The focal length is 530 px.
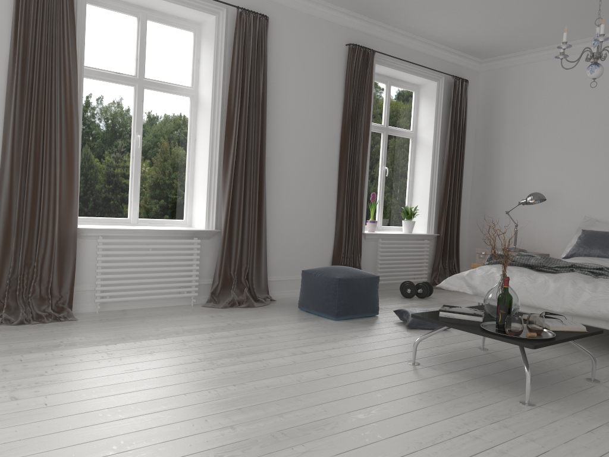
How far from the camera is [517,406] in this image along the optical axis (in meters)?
2.68

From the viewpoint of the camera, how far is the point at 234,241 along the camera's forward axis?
191 inches

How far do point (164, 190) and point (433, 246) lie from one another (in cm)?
359

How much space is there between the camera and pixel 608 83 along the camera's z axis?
5.87 metres

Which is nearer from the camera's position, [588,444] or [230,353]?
[588,444]

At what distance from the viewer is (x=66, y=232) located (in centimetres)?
395

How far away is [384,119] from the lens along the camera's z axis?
260 inches

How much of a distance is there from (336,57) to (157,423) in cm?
441

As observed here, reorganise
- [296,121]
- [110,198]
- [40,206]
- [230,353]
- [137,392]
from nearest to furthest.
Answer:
[137,392], [230,353], [40,206], [110,198], [296,121]

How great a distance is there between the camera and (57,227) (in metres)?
3.90

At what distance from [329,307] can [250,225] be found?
1095 mm

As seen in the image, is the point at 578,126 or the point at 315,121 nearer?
the point at 315,121

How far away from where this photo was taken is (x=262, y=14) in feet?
16.1

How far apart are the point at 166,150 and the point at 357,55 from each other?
231 centimetres

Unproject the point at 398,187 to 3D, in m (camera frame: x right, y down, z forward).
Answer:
(1.22, -0.53, 6.87)

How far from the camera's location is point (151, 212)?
15.9ft

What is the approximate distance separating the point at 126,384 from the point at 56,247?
1.70 meters

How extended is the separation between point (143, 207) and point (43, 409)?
8.90 feet

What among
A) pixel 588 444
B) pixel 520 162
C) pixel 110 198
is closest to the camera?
pixel 588 444

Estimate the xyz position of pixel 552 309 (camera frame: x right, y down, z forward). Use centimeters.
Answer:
(185, 61, 393)

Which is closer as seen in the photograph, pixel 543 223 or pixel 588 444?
pixel 588 444

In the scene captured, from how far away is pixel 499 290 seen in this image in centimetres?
322

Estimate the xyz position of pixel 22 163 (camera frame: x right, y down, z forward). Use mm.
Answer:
(-2005, -459, 3755)
